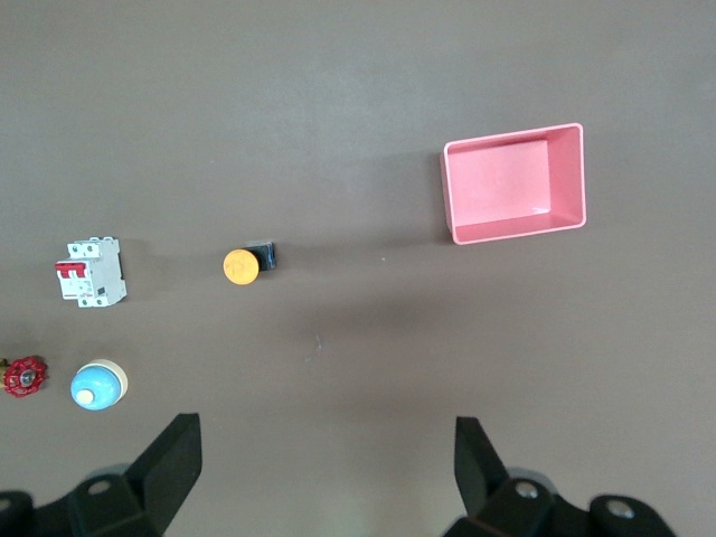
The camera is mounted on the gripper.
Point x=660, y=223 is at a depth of 0.534 m.
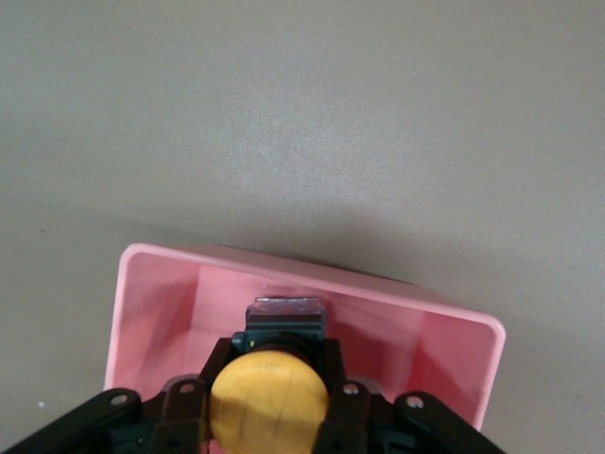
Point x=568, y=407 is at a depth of 0.203 m.
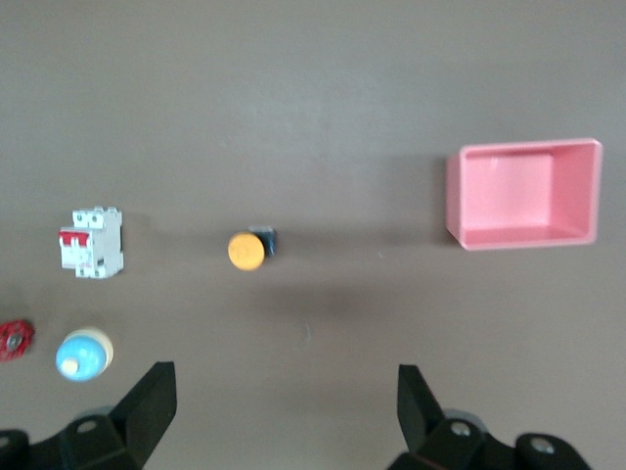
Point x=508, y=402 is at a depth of 0.516 m.
